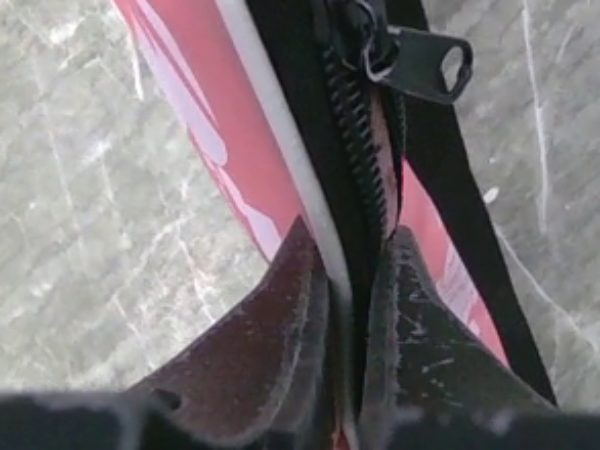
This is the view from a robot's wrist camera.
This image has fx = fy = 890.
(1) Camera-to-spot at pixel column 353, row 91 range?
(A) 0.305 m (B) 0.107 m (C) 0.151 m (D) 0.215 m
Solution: B
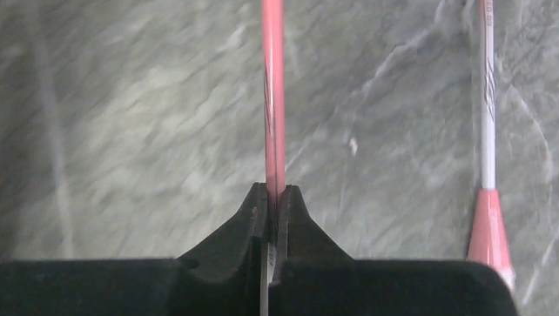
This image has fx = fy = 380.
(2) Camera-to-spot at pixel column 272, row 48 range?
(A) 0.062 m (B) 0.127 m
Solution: B
